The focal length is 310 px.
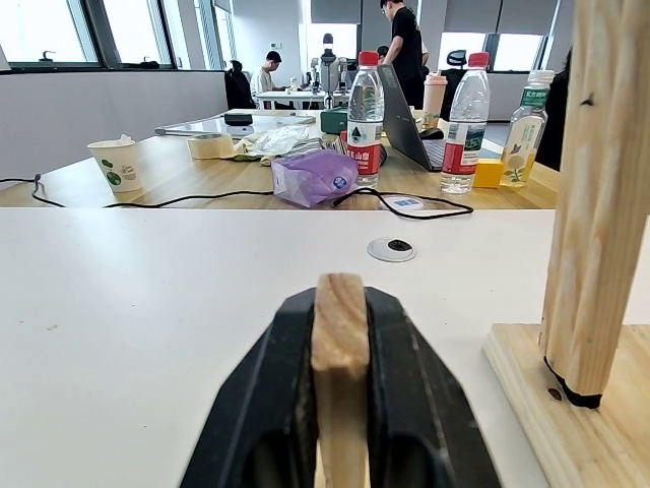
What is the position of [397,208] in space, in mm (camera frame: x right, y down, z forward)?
(89, -86, 442)

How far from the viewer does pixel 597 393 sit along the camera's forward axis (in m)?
0.151

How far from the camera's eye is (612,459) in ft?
0.437

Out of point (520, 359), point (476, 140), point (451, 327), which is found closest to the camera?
point (520, 359)

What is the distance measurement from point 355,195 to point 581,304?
42.0cm

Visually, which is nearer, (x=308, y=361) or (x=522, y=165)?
(x=308, y=361)

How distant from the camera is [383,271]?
298 mm

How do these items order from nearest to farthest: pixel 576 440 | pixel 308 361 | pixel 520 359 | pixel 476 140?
pixel 308 361, pixel 576 440, pixel 520 359, pixel 476 140

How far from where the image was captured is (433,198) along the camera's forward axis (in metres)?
0.506

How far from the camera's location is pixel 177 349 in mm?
218

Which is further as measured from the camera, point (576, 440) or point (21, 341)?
point (21, 341)

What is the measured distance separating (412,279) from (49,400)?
27.7cm

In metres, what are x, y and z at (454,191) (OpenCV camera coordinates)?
(0.206, -0.134, 0.536)

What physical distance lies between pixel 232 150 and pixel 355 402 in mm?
803

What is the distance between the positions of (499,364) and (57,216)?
0.536 meters

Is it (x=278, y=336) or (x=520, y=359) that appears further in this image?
(x=520, y=359)

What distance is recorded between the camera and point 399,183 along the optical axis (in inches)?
23.31

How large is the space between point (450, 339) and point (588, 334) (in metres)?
0.091

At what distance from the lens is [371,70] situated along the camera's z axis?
0.492 metres

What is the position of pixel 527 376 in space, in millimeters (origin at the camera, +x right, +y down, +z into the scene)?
(108, 61, 174)

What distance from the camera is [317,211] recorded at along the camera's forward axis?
1.351 feet

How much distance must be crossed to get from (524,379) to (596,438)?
39mm

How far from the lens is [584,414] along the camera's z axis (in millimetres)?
153
